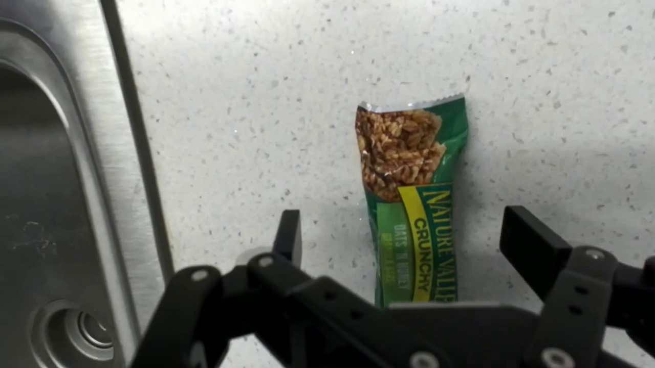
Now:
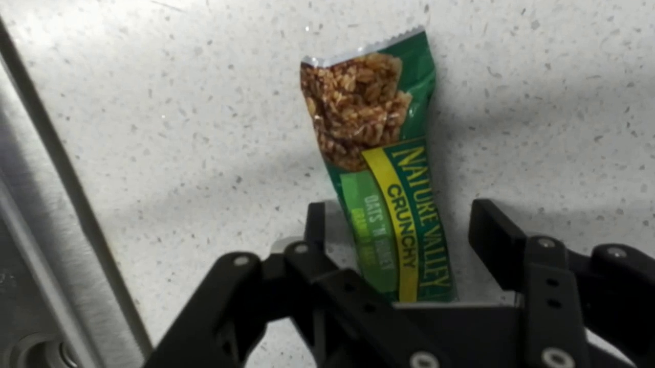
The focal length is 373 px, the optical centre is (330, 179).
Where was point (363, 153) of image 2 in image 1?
[399, 188]
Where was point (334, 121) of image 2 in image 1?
[378, 158]
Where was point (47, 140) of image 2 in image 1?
[136, 135]
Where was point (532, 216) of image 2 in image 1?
hidden
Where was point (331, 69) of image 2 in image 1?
[382, 115]
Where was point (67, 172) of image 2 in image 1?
[147, 163]
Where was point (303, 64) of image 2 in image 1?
[359, 108]
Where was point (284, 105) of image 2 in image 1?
[337, 137]
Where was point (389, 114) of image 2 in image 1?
[425, 160]
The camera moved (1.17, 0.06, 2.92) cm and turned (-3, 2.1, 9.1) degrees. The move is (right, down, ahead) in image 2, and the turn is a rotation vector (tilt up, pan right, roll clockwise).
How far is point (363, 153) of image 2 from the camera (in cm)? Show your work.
In image 1: (399, 188)
Lens distortion: small
Corrected for the turn = (399, 188) rotated by (3, -2.1, -9.1) degrees = (384, 159)
Parallax in x = 384 - 363 = 21 px
Pixels from centre = 384 - 330 = 54 px
Depth = (focal length · move right - pixels from centre · move ahead) / parallax = (373 · 1.17 - 54 · 2.92) / 21 = (436.41 - 157.68) / 21 = 278.73 / 21 = 13.3 cm
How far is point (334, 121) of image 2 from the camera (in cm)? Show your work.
In image 1: (378, 158)
Lens distortion: small
Corrected for the turn = (378, 158) rotated by (3, -2.1, -9.1) degrees = (359, 132)
Parallax in x = 359 - 334 = 25 px
Pixels from centre = 359 - 330 = 29 px
Depth = (focal length · move right - pixels from centre · move ahead) / parallax = (373 · 1.17 - 29 · 2.92) / 25 = (436.41 - 84.68) / 25 = 351.73 / 25 = 14.1 cm
